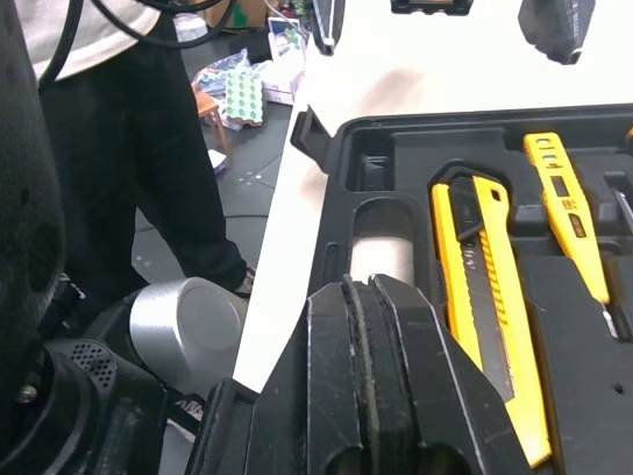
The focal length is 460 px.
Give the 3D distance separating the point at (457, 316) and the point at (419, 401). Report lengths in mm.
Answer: 112 millimeters.
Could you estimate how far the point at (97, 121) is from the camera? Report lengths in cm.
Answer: 56.2 centimeters.
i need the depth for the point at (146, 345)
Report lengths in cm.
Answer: 33.4 centimeters.
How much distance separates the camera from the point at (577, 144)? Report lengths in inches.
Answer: 9.2 inches.
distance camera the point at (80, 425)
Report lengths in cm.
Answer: 22.9 centimeters.
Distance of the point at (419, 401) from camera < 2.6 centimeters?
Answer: No.
